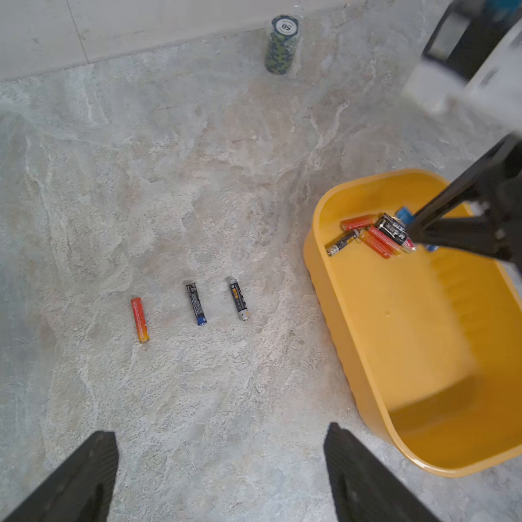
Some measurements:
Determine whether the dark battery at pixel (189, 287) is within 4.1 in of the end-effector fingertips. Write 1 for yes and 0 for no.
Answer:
0
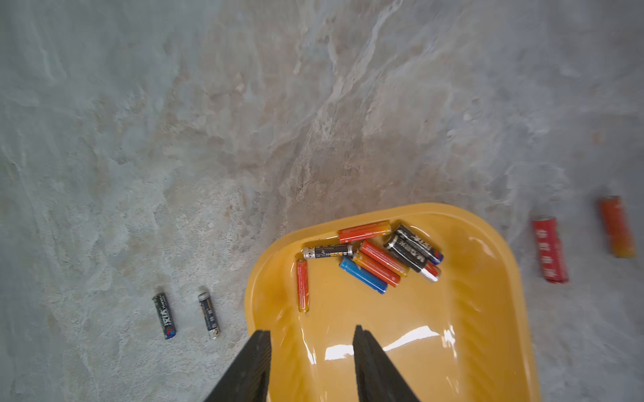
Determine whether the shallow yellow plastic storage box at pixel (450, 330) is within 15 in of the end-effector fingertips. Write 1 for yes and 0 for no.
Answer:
1
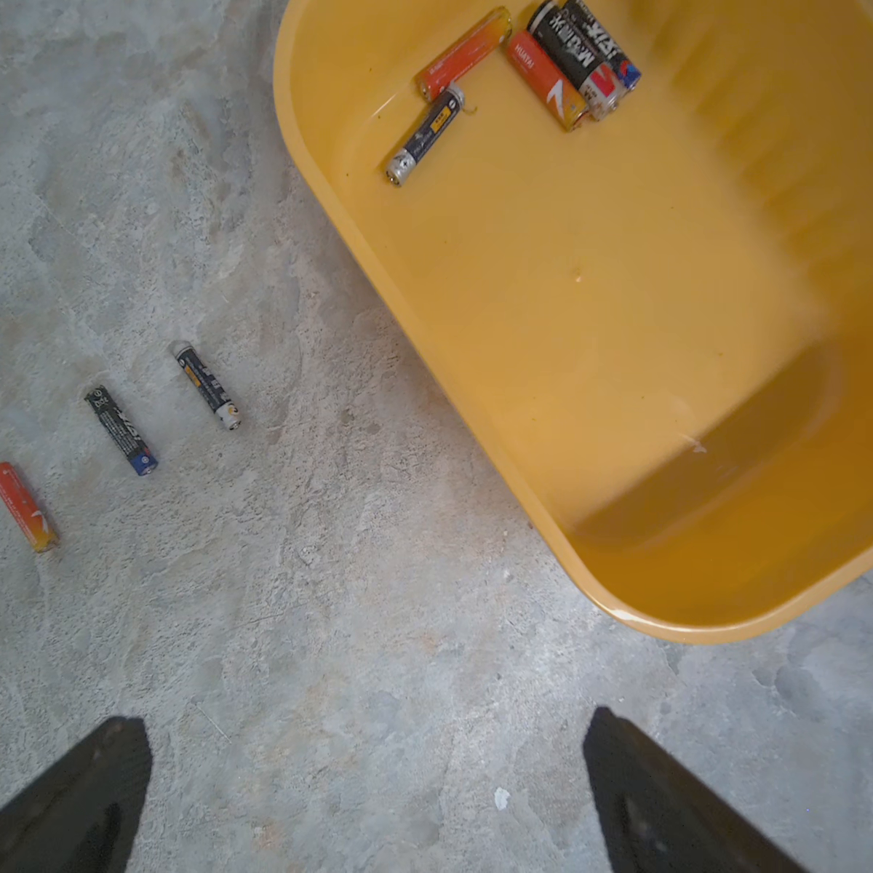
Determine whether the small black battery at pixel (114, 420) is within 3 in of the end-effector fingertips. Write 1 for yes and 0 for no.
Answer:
0
